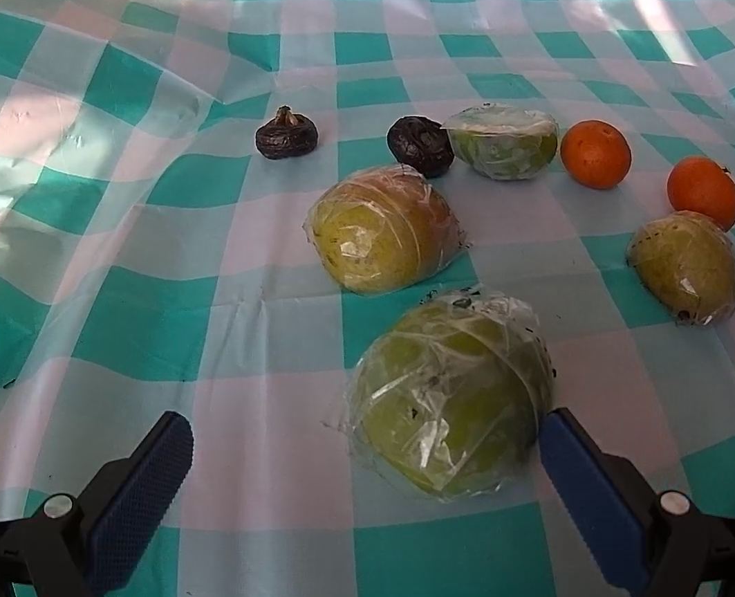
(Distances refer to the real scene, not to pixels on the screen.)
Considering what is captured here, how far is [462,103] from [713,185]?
19.4 cm

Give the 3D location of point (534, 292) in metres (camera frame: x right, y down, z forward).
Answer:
(0.069, -0.002, 0.167)

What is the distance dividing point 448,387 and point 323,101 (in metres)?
0.28

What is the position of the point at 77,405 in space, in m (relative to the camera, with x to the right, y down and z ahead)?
(-0.108, 0.040, 0.129)

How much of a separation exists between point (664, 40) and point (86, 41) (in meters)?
0.61

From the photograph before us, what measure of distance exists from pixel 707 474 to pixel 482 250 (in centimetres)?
13.5

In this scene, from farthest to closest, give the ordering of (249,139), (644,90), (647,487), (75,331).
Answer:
(644,90)
(249,139)
(75,331)
(647,487)

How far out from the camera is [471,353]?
10.7 cm

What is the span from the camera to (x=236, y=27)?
37.2cm

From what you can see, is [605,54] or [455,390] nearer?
[455,390]

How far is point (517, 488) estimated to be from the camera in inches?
4.57

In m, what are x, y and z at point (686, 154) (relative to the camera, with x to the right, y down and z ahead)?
(0.240, -0.108, 0.241)

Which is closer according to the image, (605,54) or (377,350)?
(377,350)

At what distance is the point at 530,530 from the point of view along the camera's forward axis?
0.350ft

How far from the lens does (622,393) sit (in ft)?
0.43

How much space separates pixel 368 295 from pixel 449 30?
38.9 cm

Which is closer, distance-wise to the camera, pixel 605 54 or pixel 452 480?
pixel 452 480

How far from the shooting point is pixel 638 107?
11.64 inches

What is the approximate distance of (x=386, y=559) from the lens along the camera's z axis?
0.348 ft

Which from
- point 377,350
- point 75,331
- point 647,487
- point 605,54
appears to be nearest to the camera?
point 647,487

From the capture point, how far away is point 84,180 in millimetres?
248

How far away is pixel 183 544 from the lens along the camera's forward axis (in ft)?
0.36

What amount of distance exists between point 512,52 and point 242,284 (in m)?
0.38
